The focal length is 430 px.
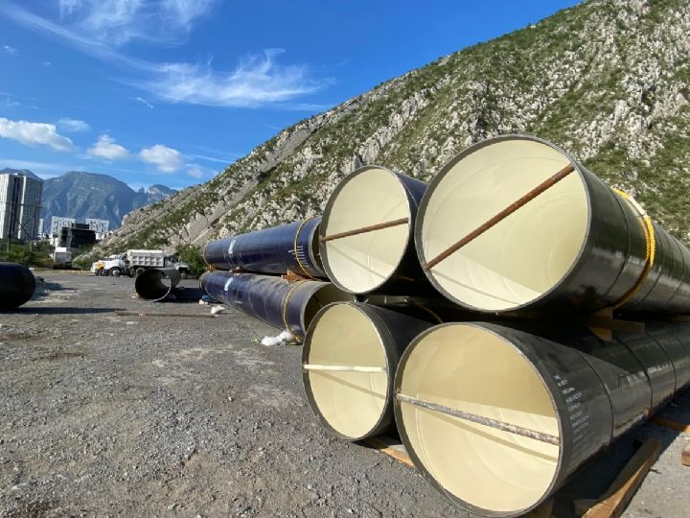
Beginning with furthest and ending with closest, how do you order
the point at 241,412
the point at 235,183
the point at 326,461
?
the point at 235,183 > the point at 241,412 > the point at 326,461

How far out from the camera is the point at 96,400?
5.46 metres

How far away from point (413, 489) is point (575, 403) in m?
1.69

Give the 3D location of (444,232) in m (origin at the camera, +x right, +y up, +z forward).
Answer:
(0.97, 0.26, 4.26)

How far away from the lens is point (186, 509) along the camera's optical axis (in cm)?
331

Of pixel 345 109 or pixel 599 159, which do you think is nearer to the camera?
pixel 599 159

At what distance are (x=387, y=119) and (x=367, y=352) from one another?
51044 millimetres

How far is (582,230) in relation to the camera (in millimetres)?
4391

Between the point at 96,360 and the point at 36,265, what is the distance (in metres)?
39.9

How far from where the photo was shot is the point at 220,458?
419cm

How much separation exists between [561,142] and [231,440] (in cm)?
3453

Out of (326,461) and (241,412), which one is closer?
(326,461)

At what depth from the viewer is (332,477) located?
398 cm

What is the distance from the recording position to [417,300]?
202 inches

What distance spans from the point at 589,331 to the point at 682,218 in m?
27.4

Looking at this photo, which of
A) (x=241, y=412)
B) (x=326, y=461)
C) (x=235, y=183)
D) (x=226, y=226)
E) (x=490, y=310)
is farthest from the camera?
(x=235, y=183)

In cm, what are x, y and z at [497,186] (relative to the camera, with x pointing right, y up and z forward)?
(143, 68, 408)

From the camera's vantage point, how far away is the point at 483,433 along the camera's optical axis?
3.97 m

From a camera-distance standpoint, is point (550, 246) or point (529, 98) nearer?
point (550, 246)

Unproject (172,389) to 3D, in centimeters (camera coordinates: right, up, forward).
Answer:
(-244, -185, 608)

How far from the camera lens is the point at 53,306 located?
44.3 feet

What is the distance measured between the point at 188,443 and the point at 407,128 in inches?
1913

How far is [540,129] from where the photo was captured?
1378 inches
